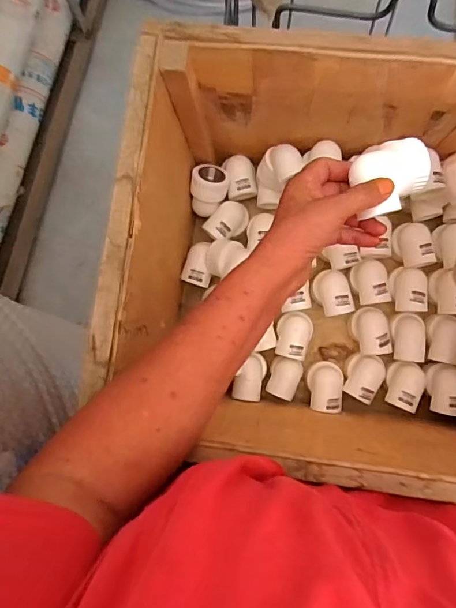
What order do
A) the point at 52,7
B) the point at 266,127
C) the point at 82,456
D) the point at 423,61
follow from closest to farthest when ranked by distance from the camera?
the point at 82,456
the point at 423,61
the point at 266,127
the point at 52,7

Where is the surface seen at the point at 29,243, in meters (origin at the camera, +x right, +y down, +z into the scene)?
(-0.607, -0.184, 1.317)

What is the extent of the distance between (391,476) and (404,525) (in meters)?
0.060

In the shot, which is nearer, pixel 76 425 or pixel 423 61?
pixel 76 425

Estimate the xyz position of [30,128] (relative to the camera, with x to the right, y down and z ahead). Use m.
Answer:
(-0.560, -0.498, 1.221)

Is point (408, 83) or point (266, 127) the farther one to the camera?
point (266, 127)

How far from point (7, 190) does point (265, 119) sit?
101.2cm

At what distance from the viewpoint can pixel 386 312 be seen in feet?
1.733

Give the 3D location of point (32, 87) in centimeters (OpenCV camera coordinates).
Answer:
(-54.0, -59.5, 118.7)

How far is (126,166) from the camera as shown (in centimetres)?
33.7

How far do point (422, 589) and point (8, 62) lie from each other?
132.8 cm

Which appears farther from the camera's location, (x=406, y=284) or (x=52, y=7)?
(x=52, y=7)

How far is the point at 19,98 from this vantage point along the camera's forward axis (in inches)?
45.62

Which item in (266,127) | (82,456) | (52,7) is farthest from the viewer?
(52,7)

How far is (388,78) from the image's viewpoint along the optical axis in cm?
34.4

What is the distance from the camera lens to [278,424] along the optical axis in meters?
0.409

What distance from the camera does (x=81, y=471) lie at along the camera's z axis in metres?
0.261

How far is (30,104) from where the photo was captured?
47.03 inches

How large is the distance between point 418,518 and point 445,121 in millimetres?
343

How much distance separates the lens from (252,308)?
1.025ft

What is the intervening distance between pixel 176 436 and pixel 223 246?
274 millimetres

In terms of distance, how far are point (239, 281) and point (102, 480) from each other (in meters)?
0.158

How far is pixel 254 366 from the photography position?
521mm
